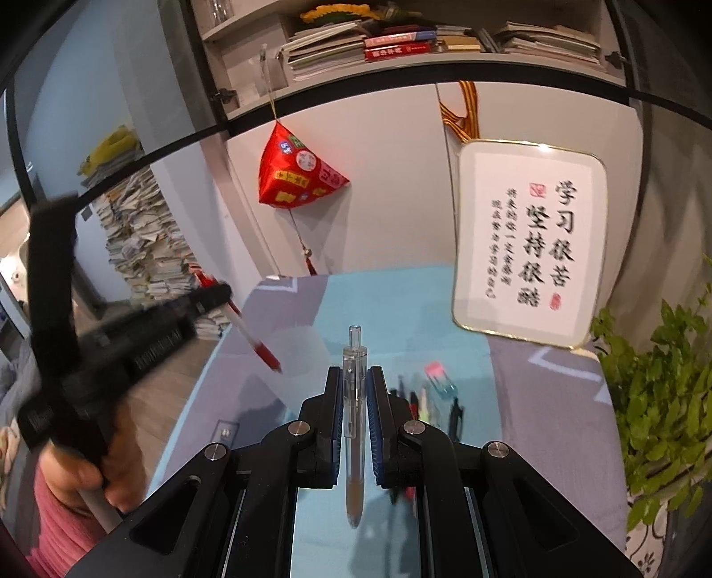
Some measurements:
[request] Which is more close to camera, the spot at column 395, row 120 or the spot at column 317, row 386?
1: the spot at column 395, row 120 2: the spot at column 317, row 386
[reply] 2
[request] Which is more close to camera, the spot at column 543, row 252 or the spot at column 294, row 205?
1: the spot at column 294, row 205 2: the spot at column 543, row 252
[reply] 2
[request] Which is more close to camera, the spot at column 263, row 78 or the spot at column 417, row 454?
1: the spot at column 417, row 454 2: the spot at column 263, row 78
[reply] 1
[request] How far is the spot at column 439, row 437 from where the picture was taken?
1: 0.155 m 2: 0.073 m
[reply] 2
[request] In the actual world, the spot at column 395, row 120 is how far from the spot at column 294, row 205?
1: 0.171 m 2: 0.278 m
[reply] 2
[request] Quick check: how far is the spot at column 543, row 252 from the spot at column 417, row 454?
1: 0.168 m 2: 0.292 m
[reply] 2
